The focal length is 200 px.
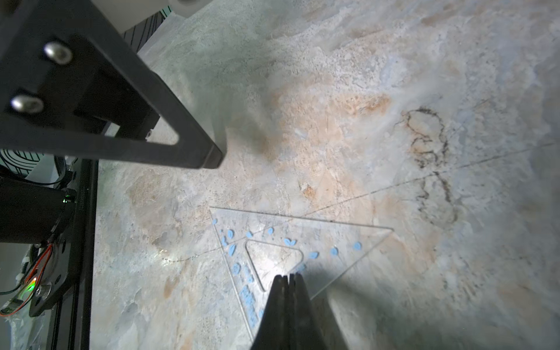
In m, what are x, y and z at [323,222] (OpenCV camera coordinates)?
(0.020, 0.025, 0.104)

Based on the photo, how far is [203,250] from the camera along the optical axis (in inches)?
5.38

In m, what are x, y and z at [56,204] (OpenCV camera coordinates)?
(-0.280, 0.036, 0.240)

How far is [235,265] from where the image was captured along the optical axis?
0.120 m

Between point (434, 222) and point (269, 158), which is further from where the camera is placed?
point (269, 158)

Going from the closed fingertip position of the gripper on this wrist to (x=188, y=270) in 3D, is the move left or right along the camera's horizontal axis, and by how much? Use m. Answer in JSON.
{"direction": "left", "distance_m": 0.068}

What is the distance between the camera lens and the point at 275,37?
0.178m

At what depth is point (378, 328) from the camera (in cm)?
8.1

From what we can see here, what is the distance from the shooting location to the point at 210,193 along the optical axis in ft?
0.492

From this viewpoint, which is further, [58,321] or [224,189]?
[58,321]

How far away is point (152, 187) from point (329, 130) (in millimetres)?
180

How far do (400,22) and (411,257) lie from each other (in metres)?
0.125

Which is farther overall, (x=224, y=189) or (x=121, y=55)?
(x=224, y=189)

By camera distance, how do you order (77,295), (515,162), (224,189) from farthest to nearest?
(77,295) → (224,189) → (515,162)

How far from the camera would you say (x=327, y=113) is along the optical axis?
123mm

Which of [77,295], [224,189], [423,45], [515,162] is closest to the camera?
[515,162]

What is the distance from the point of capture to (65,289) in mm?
205

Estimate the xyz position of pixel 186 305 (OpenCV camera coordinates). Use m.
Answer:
(-0.065, 0.082, 0.129)

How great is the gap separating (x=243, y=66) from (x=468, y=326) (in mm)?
213

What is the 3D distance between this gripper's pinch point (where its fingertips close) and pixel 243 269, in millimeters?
33

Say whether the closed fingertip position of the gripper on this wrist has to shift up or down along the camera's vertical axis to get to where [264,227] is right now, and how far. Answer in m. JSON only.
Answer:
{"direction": "up", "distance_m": 0.020}

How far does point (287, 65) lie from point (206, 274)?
6.05 inches

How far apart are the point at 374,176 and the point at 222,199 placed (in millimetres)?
101

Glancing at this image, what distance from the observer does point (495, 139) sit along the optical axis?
0.082m

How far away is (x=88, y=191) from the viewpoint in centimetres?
26.6

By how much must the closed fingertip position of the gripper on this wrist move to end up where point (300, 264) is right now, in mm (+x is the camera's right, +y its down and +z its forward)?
(8, -6, 8)

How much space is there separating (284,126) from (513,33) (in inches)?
4.70
